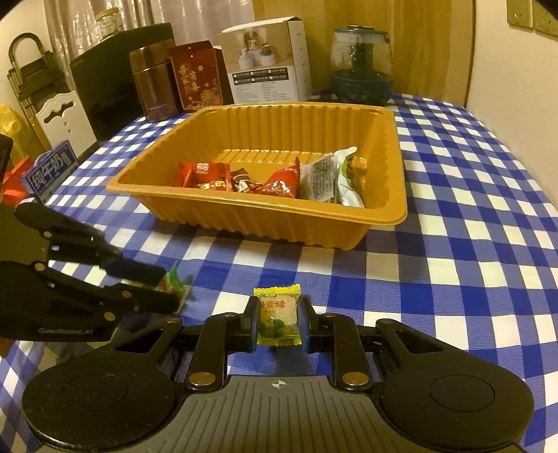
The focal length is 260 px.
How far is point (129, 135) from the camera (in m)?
0.497
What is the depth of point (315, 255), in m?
0.213
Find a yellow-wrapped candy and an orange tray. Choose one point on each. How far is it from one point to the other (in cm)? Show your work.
Yellow-wrapped candy: pixel (278, 315), depth ≈ 13.1 cm
Orange tray: pixel (313, 121), depth ≈ 30.5 cm
Offset across the image ≈ 19.4 cm
Depth offset = 30.5 - 13.1 = 17.4 cm
Total distance = sqrt(offset across the image^2 + depth offset^2) = sqrt(19.4^2 + 17.4^2) = 26.1 cm
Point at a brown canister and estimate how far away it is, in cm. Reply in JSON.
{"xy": [153, 87], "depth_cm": 46.2}
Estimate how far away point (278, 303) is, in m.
0.135
